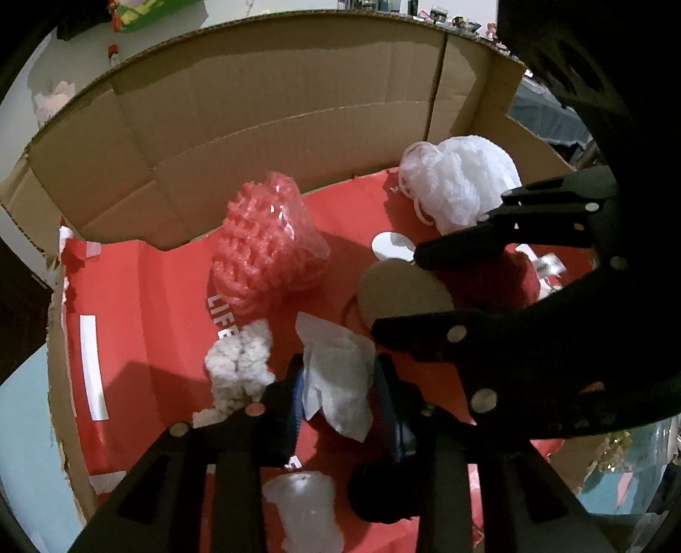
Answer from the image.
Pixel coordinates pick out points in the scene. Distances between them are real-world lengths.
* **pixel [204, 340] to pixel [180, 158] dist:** 106 millimetres
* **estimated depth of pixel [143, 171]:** 103 millimetres
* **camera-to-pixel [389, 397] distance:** 88 millimetres
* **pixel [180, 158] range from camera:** 112 millimetres
